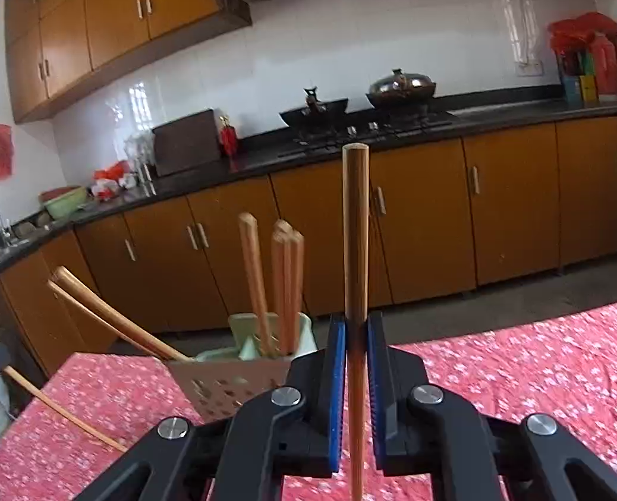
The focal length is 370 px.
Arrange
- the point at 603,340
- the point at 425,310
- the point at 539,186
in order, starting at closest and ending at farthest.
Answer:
1. the point at 603,340
2. the point at 539,186
3. the point at 425,310

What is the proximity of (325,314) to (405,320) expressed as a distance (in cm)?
34.9

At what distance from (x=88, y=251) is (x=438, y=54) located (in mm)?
2036

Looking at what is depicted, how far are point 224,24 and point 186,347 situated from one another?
156.6 centimetres

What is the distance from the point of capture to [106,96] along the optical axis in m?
1.891

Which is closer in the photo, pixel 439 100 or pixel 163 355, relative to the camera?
pixel 163 355

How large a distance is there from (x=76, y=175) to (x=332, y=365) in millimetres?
2647

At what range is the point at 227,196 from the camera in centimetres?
142.0

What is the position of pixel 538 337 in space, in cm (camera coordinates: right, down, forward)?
(27.4, 11.0, 37.1)

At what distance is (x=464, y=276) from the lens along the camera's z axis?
56.24 inches

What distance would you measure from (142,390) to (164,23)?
155.9 cm

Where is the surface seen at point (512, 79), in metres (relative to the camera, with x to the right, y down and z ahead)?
(1.033, -0.886, 1.536)

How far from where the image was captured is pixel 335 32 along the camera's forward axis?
159.2 cm

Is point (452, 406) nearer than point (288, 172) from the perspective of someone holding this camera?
Yes

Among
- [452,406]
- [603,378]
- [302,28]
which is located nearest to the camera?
[452,406]

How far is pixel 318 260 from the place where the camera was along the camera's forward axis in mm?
1480

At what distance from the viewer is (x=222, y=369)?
0.275 metres

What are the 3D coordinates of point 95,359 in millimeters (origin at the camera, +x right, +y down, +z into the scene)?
(-393, 199, 566)

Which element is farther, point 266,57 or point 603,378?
point 266,57

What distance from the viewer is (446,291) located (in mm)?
1466

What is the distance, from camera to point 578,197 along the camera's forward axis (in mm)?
1206

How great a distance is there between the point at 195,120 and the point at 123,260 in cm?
81.5

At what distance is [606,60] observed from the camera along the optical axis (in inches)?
42.54
